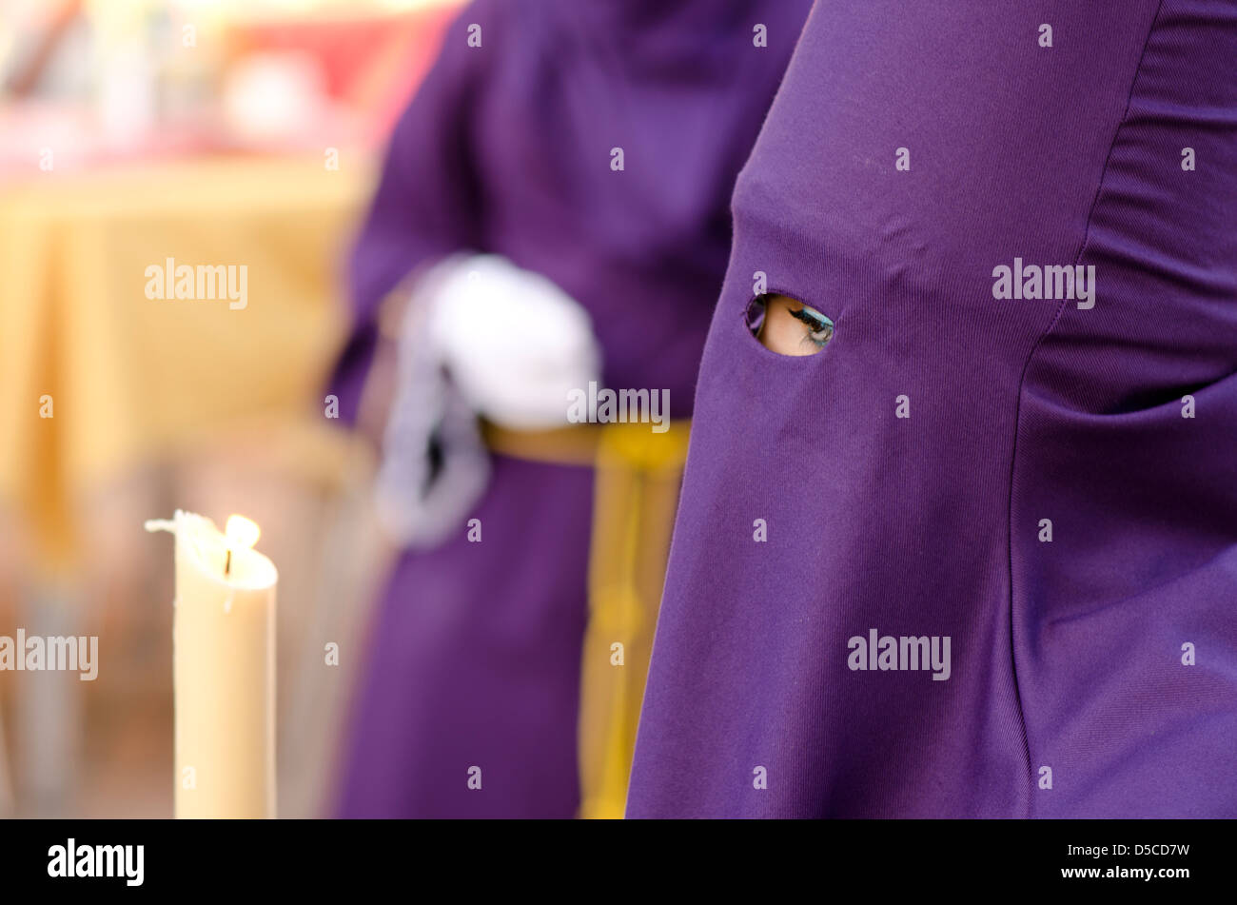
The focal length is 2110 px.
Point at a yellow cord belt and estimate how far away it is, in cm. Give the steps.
Pixel: (614, 580)
Edge pixels: (614, 424), (614, 817)
Size in pixels = 817 − 424 = 393 px
Real size ≈ 32.7 cm
Depth = focal length × real size / size in pixels = 2110 × 32.7 / 393 = 175.6 cm
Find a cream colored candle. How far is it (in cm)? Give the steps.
Pixel: (223, 670)
Edge pixels: (213, 521), (227, 816)
Size in pixels = √((227 − 213)² + (816 − 521)²) = 295 px
Real size ≈ 14.2 cm
Depth = focal length × real size / size in pixels = 2110 × 14.2 / 295 = 101.6 cm
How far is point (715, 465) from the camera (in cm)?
112.7
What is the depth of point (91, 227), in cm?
221.0
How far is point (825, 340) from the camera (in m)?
1.104
